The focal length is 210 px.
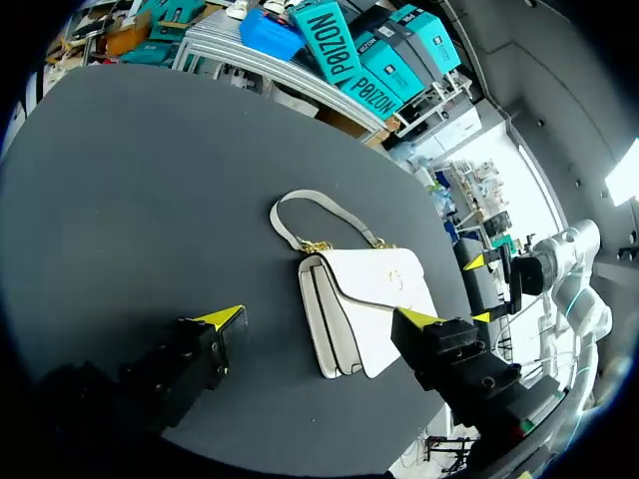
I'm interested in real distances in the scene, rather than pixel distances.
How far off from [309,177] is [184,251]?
8.42 inches

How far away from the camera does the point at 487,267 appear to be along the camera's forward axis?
1.481 meters

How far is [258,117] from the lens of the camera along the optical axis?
0.986ft

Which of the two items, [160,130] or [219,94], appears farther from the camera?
[219,94]

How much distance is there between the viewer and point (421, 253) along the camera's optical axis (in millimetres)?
472

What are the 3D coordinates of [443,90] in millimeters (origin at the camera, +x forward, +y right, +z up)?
(2596, 2232, 2637)

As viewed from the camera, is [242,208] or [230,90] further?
[230,90]

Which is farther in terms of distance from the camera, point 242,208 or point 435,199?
point 435,199

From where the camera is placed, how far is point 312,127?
0.395 meters

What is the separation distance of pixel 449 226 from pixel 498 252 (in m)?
4.168

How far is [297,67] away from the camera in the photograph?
57.0 centimetres

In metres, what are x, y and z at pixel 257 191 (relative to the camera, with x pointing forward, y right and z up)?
(0.240, -0.074, 0.055)

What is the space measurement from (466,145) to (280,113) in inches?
203.32

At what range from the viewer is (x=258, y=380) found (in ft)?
0.495

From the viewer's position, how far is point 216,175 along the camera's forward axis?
212 millimetres

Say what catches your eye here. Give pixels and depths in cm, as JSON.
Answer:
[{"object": "bag", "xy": [364, 300], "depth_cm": 19.1}]

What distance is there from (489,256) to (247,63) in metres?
0.841

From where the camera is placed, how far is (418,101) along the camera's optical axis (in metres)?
2.933
